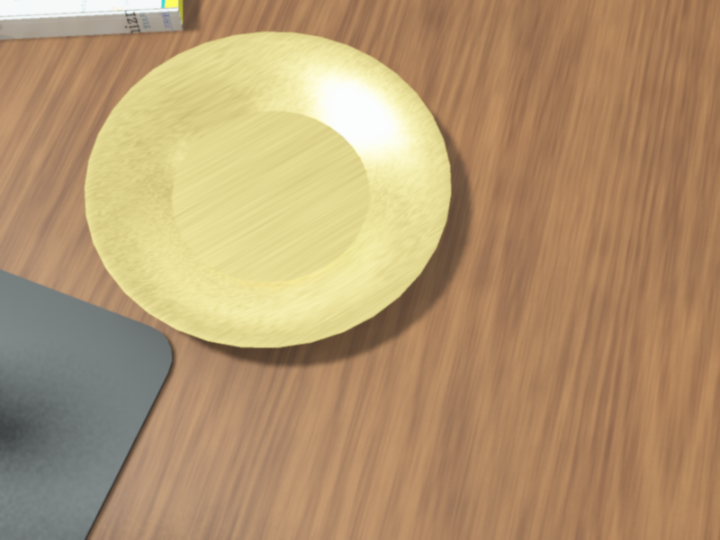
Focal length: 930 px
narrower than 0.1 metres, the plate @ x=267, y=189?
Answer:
No
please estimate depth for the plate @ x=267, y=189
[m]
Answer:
Depth: 0.378 metres.
